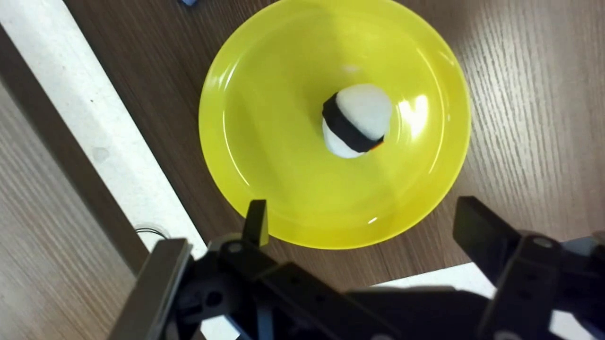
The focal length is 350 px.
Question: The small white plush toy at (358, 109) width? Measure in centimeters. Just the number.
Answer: 5.1

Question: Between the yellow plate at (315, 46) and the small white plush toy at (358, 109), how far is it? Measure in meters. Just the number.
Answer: 0.052

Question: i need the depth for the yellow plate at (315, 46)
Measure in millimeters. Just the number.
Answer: 238

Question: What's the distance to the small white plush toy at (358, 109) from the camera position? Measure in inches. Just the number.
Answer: 9.2

